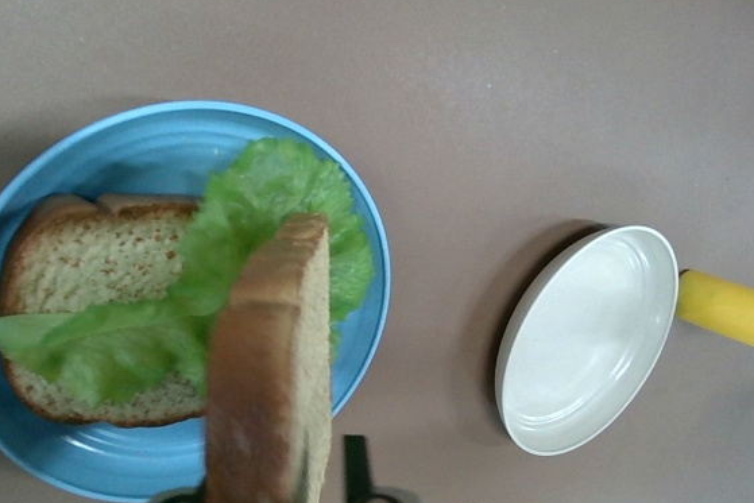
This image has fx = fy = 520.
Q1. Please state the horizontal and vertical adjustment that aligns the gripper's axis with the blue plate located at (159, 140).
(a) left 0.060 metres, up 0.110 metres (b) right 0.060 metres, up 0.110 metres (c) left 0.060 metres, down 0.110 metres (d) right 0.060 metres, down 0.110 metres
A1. a

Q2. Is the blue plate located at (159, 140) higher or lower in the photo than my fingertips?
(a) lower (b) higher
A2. b

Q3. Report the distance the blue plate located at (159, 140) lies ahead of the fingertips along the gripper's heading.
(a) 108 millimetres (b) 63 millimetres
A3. b

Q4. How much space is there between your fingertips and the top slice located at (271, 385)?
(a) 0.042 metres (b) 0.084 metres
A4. b

